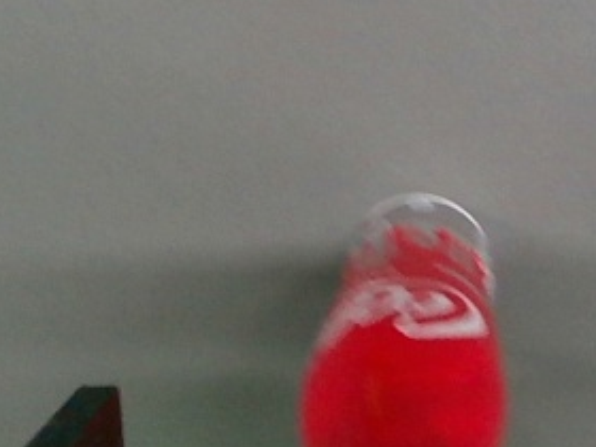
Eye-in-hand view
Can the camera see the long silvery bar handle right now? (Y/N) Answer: N.
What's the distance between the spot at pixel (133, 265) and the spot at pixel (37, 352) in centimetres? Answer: 5.4 cm.
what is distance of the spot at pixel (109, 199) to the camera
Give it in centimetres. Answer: 32.2 cm.
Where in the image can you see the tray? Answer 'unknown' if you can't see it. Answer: unknown
